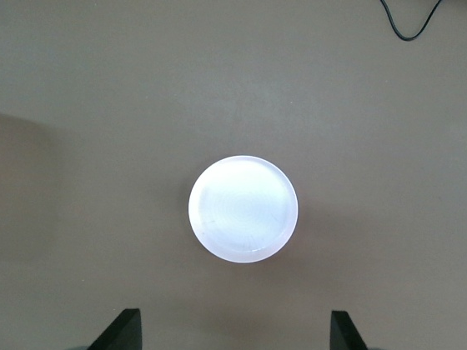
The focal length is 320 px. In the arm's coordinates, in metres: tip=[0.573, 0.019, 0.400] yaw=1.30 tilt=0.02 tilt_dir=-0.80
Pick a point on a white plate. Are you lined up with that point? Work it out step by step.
White plate: pixel (243, 206)
Going straight down, the gripper lands at: (254, 204)
Offset right in the image: about -0.021 m
Offset up in the image: about -0.003 m
Image right, in the arm's axes = (cos(yaw), sin(yaw)) = (cos(1.30), sin(1.30)) = (0.267, 0.964)
Image up, in the arm's axes = (-sin(yaw), cos(yaw)) = (-0.964, 0.267)
Move = offset right * image right + offset up * image up = -0.021 * (0.267, 0.964) + (-0.003) * (-0.964, 0.267) = (-0.003, -0.021) m
New position = tip + move = (0.573, 0.019) + (-0.003, -0.021) = (0.570, -0.002) m
Length of the move = sqrt((-0.003)^2 + (-0.021)^2) = 0.021 m
Lined up (within 0.02 m)? 0.021 >= 0.02, so no
